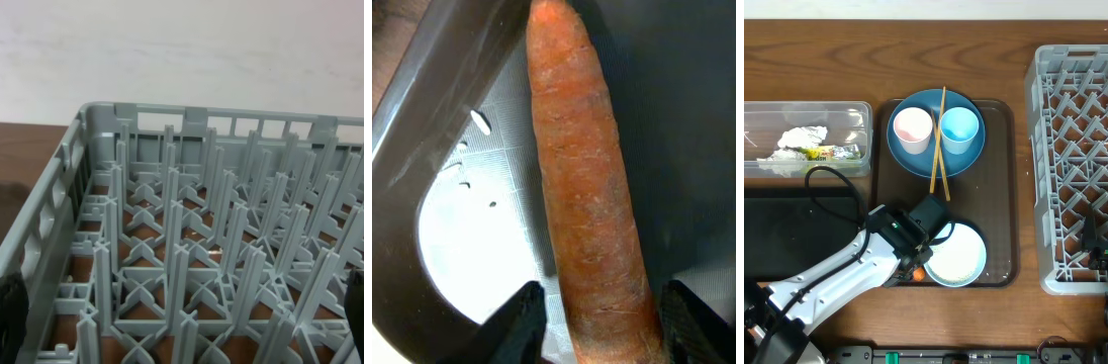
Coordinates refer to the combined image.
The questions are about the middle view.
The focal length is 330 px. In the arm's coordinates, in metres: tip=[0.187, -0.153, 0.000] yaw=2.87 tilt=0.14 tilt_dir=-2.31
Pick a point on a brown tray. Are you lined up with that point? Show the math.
Brown tray: at (394, 182)
Going straight down, the gripper lands at: (596, 298)
Offset right in the picture ≈ -0.053 m
Offset up in the picture ≈ 0.035 m
Picture right, in the arm's axes = (cos(yaw), sin(yaw)) = (cos(2.87), sin(2.87)) = (-0.963, 0.268)
Picture up, in the arm's axes = (-sin(yaw), cos(yaw)) = (-0.268, -0.963)
Move = offset right × picture right + offset up × picture up = -0.053 × (-0.963, 0.268) + 0.035 × (-0.268, -0.963) = (0.042, -0.048) m
Target = tip + move = (0.187, -0.153) + (0.042, -0.048) = (0.229, -0.201) m
Distance to move = √(0.042² + (-0.048)²) = 0.064 m
Lined up (within 0.02 m)? 0.064 ≥ 0.02, so no
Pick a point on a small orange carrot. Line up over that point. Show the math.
Small orange carrot: at (581, 192)
Going straight down, the gripper lands at: (596, 298)
Offset right in the picture ≈ -0.005 m
Offset up in the picture ≈ 0.037 m
Picture right, in the arm's axes = (cos(yaw), sin(yaw)) = (cos(2.87), sin(2.87)) = (-0.963, 0.268)
Picture up, in the arm's axes = (-sin(yaw), cos(yaw)) = (-0.268, -0.963)
Move = offset right × picture right + offset up × picture up = -0.005 × (-0.963, 0.268) + 0.037 × (-0.268, -0.963) = (-0.005, -0.037) m
Target = tip + move = (0.187, -0.153) + (-0.005, -0.037) = (0.182, -0.190) m
Distance to move = √((-0.005)² + (-0.037)²) = 0.037 m
Lined up before the move (within 0.02 m)? 0.037 ≥ 0.02, so no
